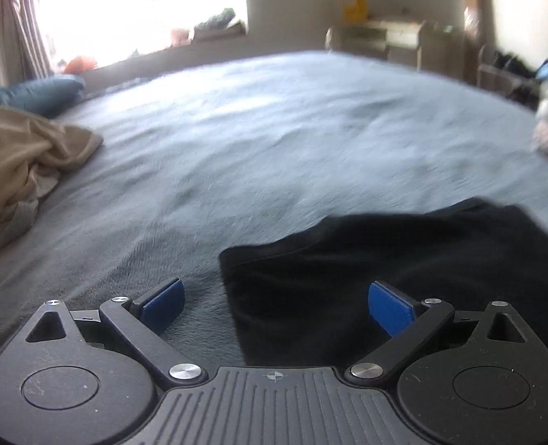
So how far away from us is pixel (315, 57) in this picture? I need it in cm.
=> 113.1
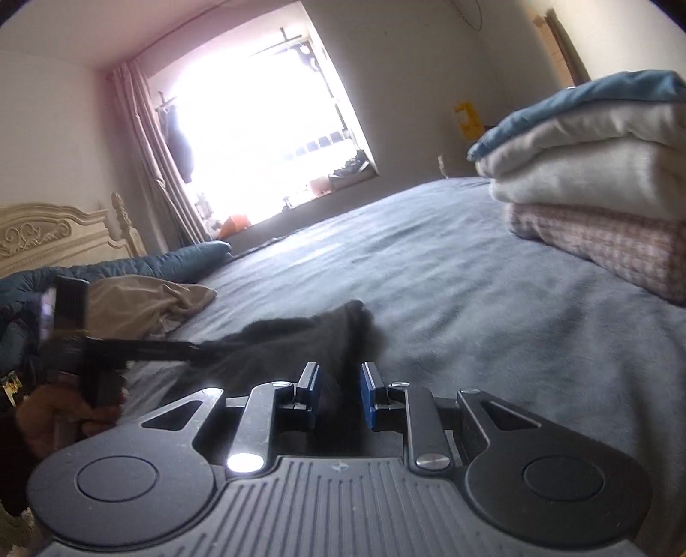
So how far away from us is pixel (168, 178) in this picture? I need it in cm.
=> 211.0
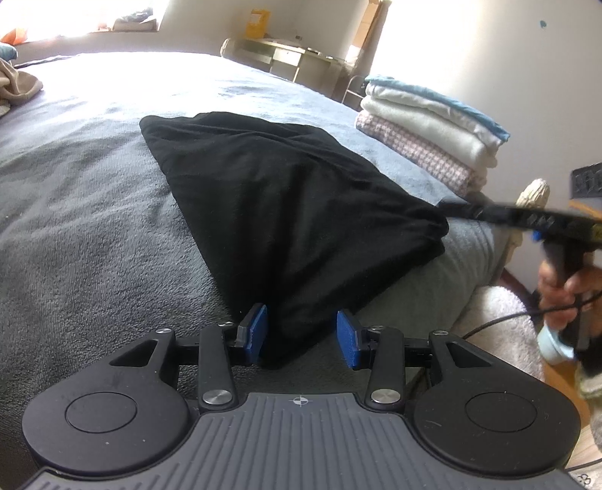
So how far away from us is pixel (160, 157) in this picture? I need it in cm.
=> 22.5
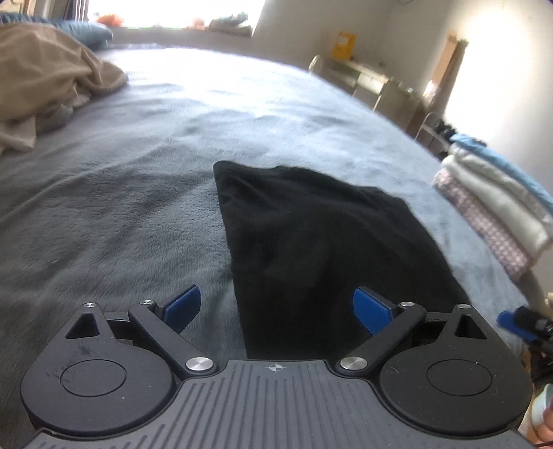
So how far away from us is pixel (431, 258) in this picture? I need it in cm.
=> 24.3
